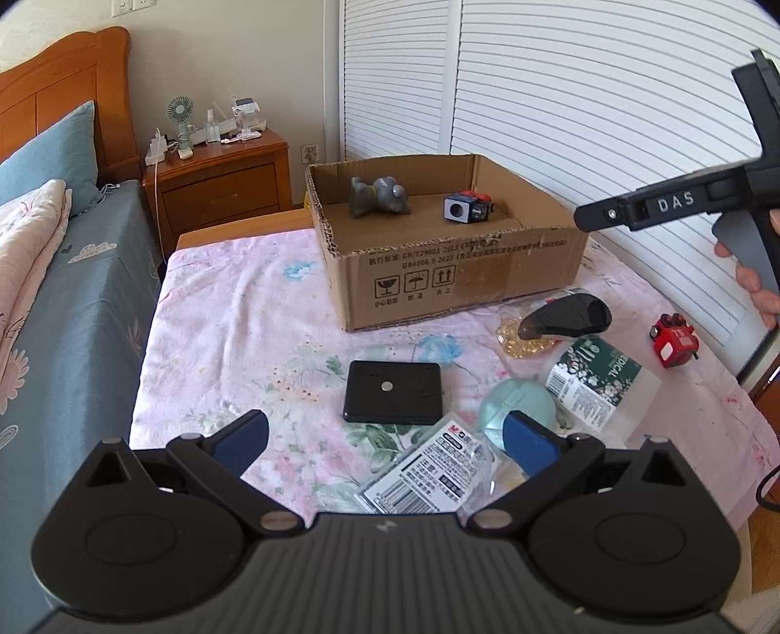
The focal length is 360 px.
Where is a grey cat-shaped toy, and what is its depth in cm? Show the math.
Location: (385, 194)
Opposite edges: (349, 197), (405, 193)
Apparent size = √((405 − 349)² + (197 − 193)²) = 56 px
True size ≈ 6.8 cm
Depth = focal length × true size / apparent size = 360 × 6.8 / 56 = 43.7 cm
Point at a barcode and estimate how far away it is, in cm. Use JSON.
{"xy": [399, 498], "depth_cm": 19.2}
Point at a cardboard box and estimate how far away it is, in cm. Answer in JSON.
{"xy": [394, 269], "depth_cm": 27.0}
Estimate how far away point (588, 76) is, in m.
0.428
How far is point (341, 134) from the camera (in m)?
1.402
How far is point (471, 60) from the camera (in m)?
0.631
